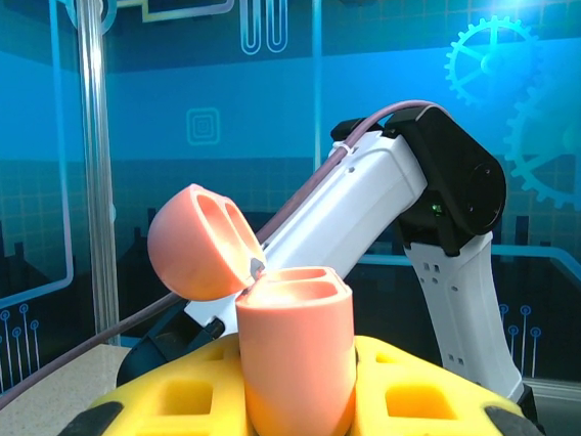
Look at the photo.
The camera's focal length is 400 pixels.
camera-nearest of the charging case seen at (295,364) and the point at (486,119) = charging case seen at (295,364)
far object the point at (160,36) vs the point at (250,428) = point at (160,36)
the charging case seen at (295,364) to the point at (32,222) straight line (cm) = 86
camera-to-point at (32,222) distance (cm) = 76
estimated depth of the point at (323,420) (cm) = 6
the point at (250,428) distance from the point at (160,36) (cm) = 91
